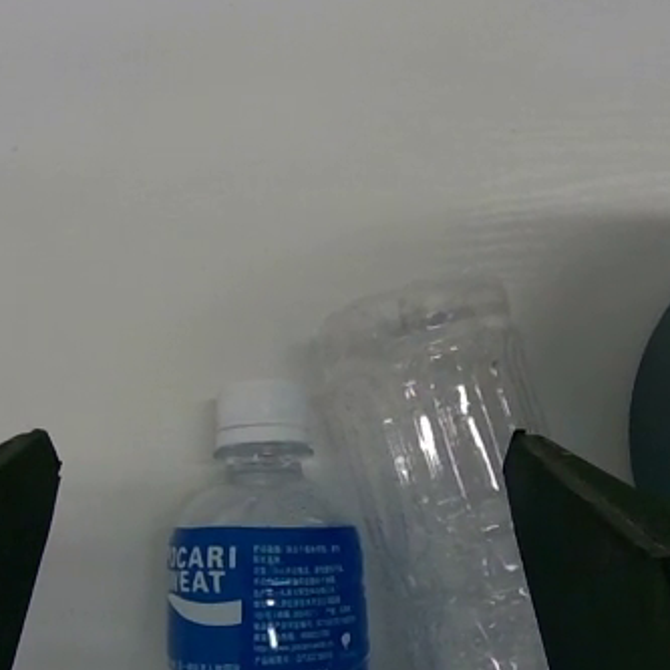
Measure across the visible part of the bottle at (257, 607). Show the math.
True span ≈ 5.8 cm
Endpoints: (170, 609), (365, 606)
Span in the image = sqrt((365 - 170)^2 + (609 - 606)^2) = 195 px
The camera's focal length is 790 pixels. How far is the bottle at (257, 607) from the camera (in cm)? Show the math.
Depth = focal length * true span / span in the image = 790 * 5.8 / 195 = 23.5 cm
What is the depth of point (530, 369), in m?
0.278
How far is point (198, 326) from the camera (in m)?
0.291
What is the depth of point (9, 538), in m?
0.128
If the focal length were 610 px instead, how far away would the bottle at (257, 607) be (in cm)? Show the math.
Depth = focal length * true span / span in the image = 610 * 5.8 / 195 = 18.1 cm
